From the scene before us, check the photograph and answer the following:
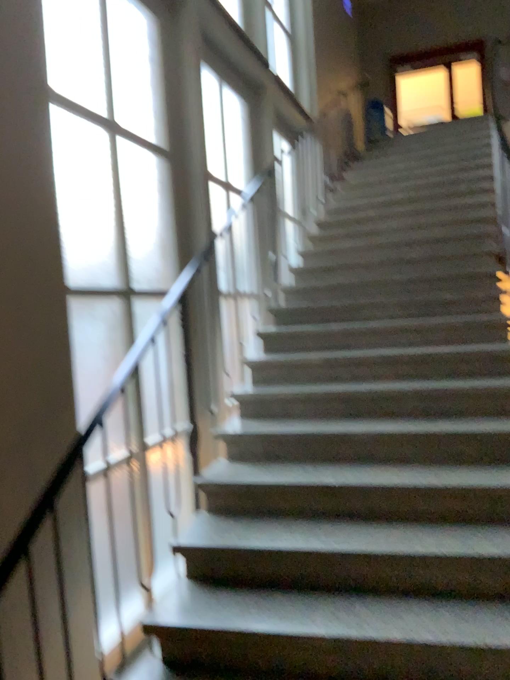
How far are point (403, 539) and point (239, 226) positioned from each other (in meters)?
2.47

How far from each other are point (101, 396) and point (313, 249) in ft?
9.18

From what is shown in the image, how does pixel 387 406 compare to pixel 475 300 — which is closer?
pixel 387 406

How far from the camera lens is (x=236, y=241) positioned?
3.97 m

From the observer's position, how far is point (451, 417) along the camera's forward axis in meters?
2.77

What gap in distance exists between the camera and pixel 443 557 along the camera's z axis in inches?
83.2

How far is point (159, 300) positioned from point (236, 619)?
5.97 feet

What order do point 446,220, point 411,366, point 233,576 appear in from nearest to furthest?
point 233,576 < point 411,366 < point 446,220

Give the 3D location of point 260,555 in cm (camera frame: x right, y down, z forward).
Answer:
(3, 89, 227)

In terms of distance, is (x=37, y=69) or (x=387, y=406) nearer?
(x=37, y=69)

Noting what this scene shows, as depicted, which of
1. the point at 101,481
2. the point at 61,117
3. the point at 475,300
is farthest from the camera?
the point at 475,300

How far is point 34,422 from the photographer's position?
201 centimetres

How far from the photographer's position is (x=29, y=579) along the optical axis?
1846 mm

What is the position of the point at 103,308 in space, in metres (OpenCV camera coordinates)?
(-0.76, -0.12, 2.91)

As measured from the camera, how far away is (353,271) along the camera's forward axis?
4.38 metres

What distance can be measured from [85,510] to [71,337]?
0.91m

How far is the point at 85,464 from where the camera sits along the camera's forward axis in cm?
207

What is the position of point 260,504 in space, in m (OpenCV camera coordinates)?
(0.03, 0.77, 2.54)

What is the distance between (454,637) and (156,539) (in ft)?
4.74

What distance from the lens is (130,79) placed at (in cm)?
357

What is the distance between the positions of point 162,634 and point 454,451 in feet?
4.74

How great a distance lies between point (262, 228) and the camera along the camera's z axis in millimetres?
4668

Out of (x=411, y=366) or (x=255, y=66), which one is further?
(x=255, y=66)
